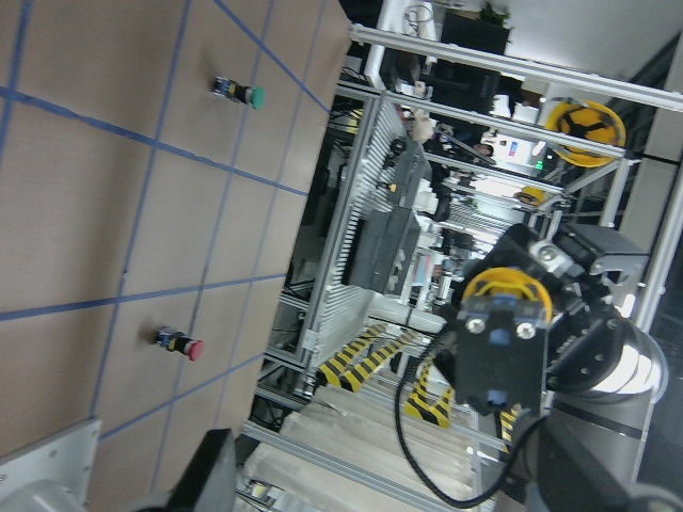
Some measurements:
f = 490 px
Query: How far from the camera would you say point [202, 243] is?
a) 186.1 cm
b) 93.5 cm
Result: b)
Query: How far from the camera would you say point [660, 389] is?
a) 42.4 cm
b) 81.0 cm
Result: a)
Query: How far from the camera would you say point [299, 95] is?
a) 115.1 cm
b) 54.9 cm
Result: a)
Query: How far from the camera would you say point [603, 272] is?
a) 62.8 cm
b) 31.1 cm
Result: b)
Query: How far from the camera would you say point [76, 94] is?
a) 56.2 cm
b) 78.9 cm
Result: a)
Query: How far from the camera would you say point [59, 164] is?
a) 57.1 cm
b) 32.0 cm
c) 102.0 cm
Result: a)
